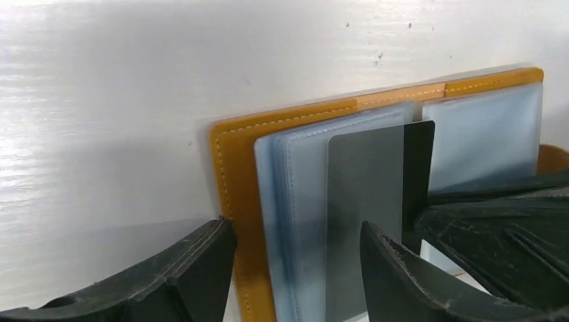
How far would I have to move to get from the surface at (346, 51) to the surface at (497, 131) in a straight line (cm)? No need to be exact. Answer in a sentence. Answer: The direct distance between the surface at (346, 51) and the surface at (497, 131) works out to 9cm.
Which of these is closer to the viewer: the surface at (542, 2) or the surface at (346, 51)? Answer in a sentence. Answer: Comparing the surface at (542, 2) and the surface at (346, 51), the smaller distance from the camera belongs to the surface at (346, 51).
From where the camera is, is the surface at (273, 278) the more distant one compared to the surface at (101, 98)? Yes or no? Answer: yes
Say how far the surface at (542, 2) is from the surface at (402, 231). Report lengths in cm. No need to be exact. Answer in a sentence. Answer: The Euclidean distance from the surface at (542, 2) to the surface at (402, 231) measures 12cm.
